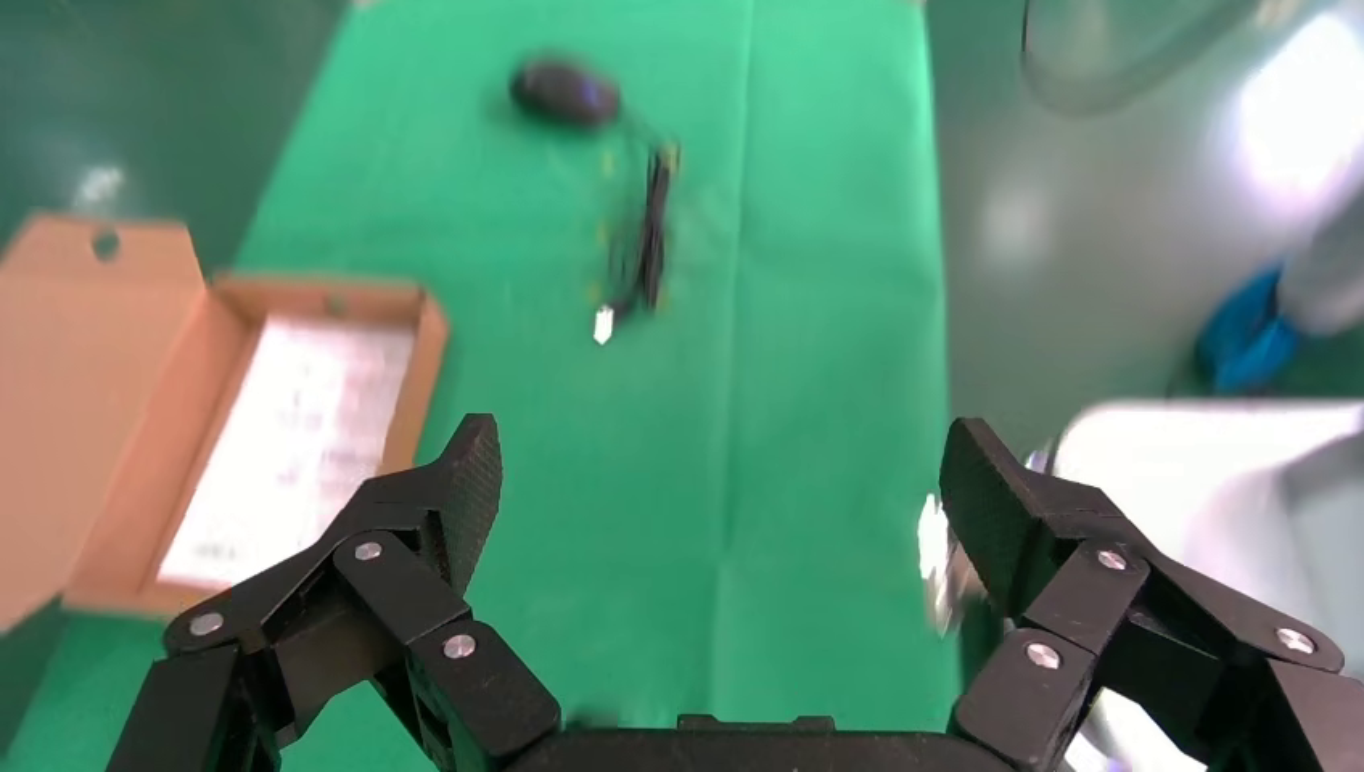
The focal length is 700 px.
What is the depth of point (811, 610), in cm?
43.0
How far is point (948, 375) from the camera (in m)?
0.484
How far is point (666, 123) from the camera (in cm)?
59.1
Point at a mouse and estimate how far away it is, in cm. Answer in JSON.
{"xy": [563, 90], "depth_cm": 58.8}
